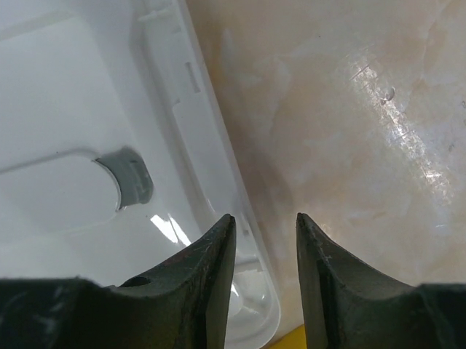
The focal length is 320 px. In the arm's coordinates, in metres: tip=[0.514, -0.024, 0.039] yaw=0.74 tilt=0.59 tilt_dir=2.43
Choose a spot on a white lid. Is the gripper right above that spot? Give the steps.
White lid: at (89, 86)
Where the gripper would land: (268, 209)
Gap right in the picture ≈ -0.081 m
Gap up in the picture ≈ 0.060 m
Picture right, in the arm's axes = (cos(yaw), sin(yaw)) = (cos(0.74), sin(0.74)) = (0.738, 0.674)
Picture up, in the arm's axes = (-sin(yaw), cos(yaw)) = (-0.674, 0.738)
Move = gap right · picture right + gap up · picture up = -0.081 · (0.738, 0.674) + 0.060 · (-0.674, 0.738) = (-0.100, -0.010) m
Target = tip + move = (0.514, -0.024) + (-0.100, -0.010) = (0.414, -0.034) m
Distance to move = √((-0.100)² + (-0.010)²) = 0.100 m
Lined up (within 0.02 m)? 0.100 ≥ 0.02, so no
